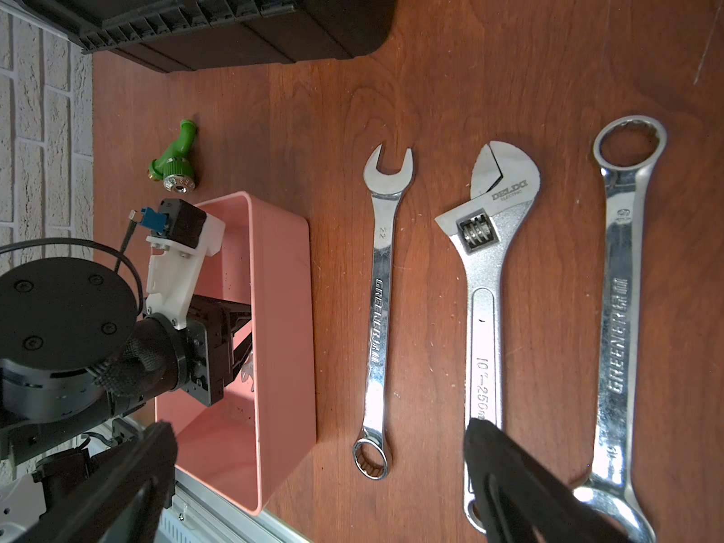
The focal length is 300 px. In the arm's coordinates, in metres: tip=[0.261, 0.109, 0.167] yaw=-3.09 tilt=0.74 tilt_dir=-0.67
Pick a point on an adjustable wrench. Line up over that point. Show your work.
Adjustable wrench: pixel (482, 223)
Spot straight below the gripper: (448, 343)
Offset right in the picture ≈ 0.024 m
Offset up in the picture ≈ 0.080 m
Picture right, in the arm's axes = (cos(yaw), sin(yaw)) = (cos(-3.09), sin(-3.09)) = (-0.999, -0.052)
Picture up, in the arm's axes = (-sin(yaw), cos(yaw)) = (0.052, -0.999)
Move = offset right · picture right + offset up · picture up = 0.024 · (-0.999, -0.052) + 0.080 · (0.052, -0.999) = (-0.020, -0.081) m
Target = tip + move = (0.261, 0.109) + (-0.020, -0.081) = (0.241, 0.028) m
Distance to move = √((-0.020)² + (-0.081)²) = 0.083 m
Lined up already (within 0.02 m)? 0.083 ≥ 0.02, so no
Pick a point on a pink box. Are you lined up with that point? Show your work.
Pink box: pixel (244, 440)
Spot straight below the gripper: (448, 343)
Offset right in the picture ≈ -0.200 m
Offset up in the picture ≈ -0.119 m
Picture right, in the arm's axes = (cos(yaw), sin(yaw)) = (cos(-3.09), sin(-3.09)) = (-0.999, -0.052)
Picture up, in the arm's axes = (-sin(yaw), cos(yaw)) = (0.052, -0.999)
Move = offset right · picture right + offset up · picture up = -0.200 · (-0.999, -0.052) + (-0.119) · (0.052, -0.999) = (0.194, 0.129) m
Target = tip + move = (0.261, 0.109) + (0.194, 0.129) = (0.455, 0.238) m
Distance to move = √(0.194² + 0.129²) = 0.233 m
Lined up (within 0.02 m)? 0.233 ≥ 0.02, so no
